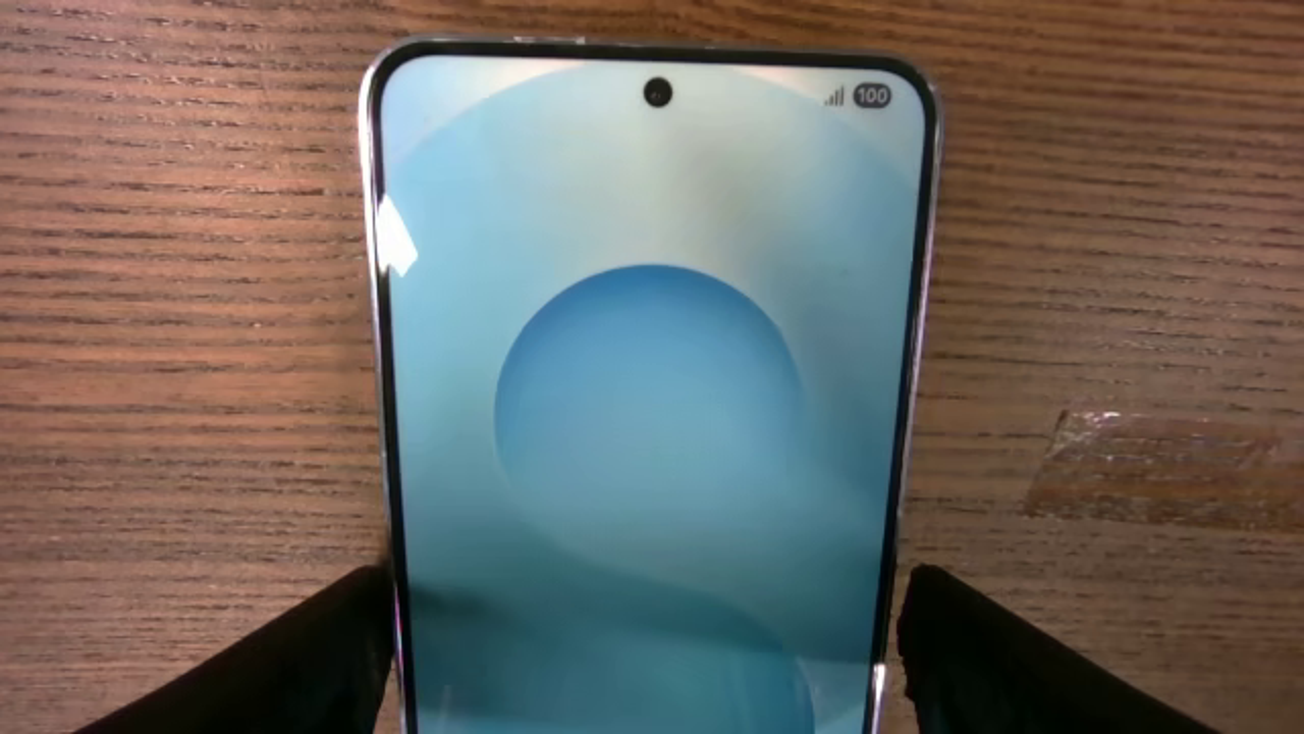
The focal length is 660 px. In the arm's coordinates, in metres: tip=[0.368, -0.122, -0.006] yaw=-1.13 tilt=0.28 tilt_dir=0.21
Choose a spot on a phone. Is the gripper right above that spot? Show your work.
Phone: at (648, 206)
Going straight down, the gripper lands at: (647, 602)
Offset right in the picture ≈ 0.000 m
Offset up in the picture ≈ 0.055 m
Picture right, in the arm's axes = (cos(yaw), sin(yaw)) = (cos(-1.13), sin(-1.13)) = (0.427, -0.904)
Picture up, in the arm's axes = (-sin(yaw), cos(yaw)) = (0.904, 0.427)
Move = offset right * picture right + offset up * picture up = 0.000 * (0.427, -0.904) + 0.055 * (0.904, 0.427) = (0.050, 0.023) m
Goal = tip + move = (0.368, -0.122) + (0.050, 0.023) = (0.418, -0.099) m
Length of the move = sqrt(0.050^2 + 0.023^2) = 0.055 m
Lined up (within 0.02 m)? 0.055 >= 0.02, so no
